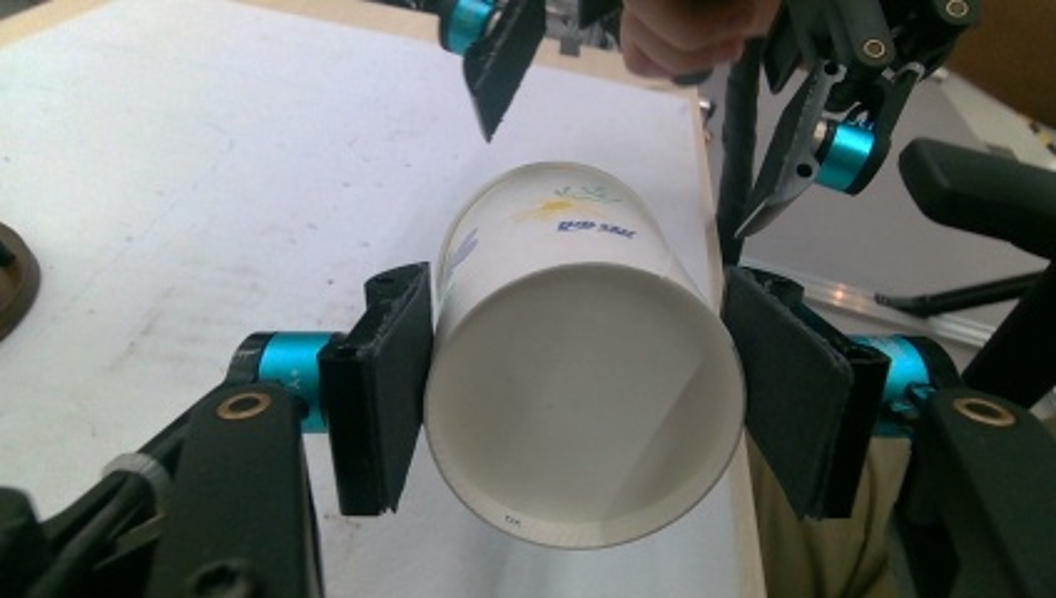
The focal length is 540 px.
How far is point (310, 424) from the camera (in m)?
0.08
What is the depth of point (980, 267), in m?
1.31
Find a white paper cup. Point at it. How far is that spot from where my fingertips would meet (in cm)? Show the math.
Where the fingertips would meet: pixel (574, 334), depth ~ 11.4 cm
White paper cup: pixel (584, 394), depth ~ 8.7 cm
Forward = object depth - fingertip depth = 8.7 - 11.4 = -2.7 cm
Right of the fingertips ~ -0.1 cm
Down from the fingertips ~ 0.8 cm
Total distance = sqrt(forward**2 + right**2 + down**2) = sqrt((-2.7)**2 + (-0.1)**2 + 0.8**2) = 2.8 cm
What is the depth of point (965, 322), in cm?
112.9
